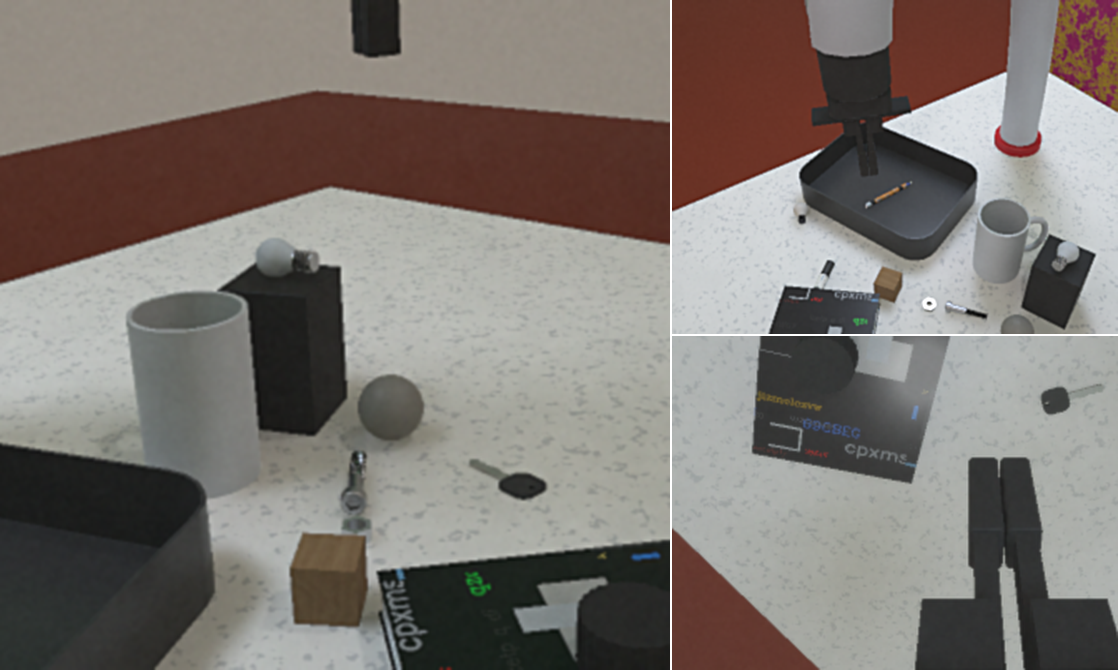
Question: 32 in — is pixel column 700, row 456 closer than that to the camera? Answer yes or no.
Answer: Yes.

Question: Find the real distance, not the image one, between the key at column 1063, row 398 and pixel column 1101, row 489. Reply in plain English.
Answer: They're about 4.5 in apart.

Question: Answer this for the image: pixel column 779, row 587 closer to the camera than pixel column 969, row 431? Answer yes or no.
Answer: No.

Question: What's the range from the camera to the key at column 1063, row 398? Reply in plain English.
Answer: It's about 16.6 in away.

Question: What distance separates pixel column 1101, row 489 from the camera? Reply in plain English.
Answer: Estimated at 19.0 in.

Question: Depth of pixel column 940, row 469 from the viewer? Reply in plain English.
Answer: Estimated at 19.0 in.

